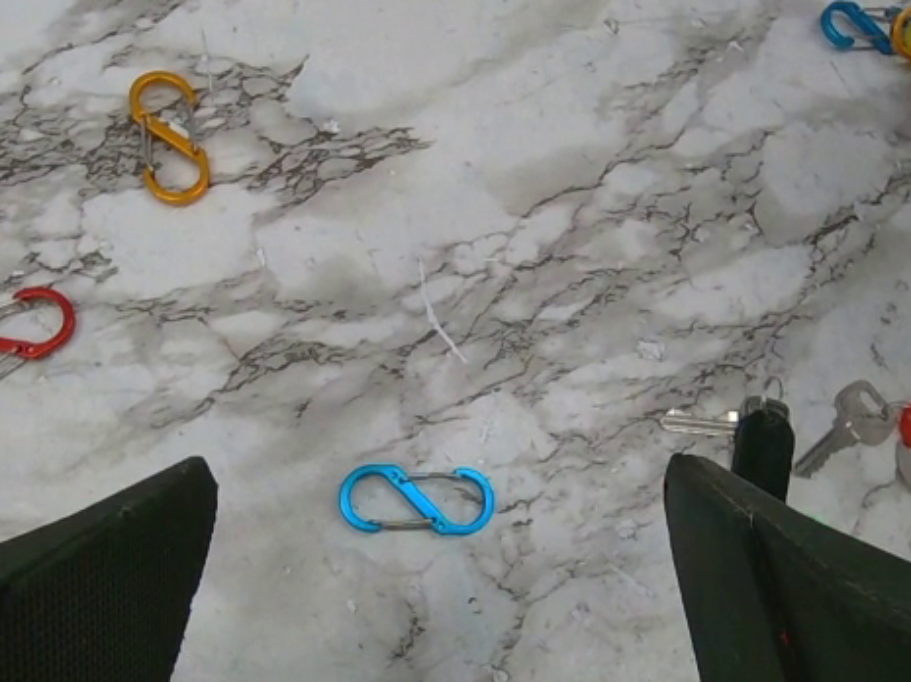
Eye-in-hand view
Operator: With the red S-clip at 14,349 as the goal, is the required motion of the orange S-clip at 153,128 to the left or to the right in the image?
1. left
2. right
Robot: 1
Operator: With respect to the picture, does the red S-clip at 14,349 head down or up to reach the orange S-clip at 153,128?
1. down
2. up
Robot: 2
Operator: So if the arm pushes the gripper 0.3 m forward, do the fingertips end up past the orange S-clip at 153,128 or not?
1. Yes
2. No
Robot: 1
